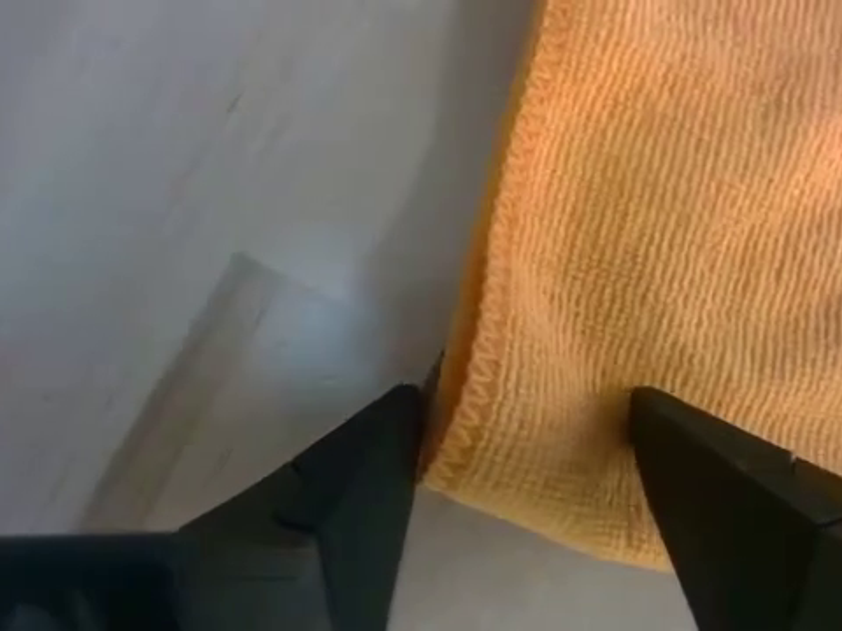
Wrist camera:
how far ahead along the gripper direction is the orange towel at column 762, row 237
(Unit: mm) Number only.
9
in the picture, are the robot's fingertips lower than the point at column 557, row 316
yes
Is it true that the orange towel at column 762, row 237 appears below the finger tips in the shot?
no
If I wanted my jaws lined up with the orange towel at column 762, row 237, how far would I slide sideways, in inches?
1.6 to the right
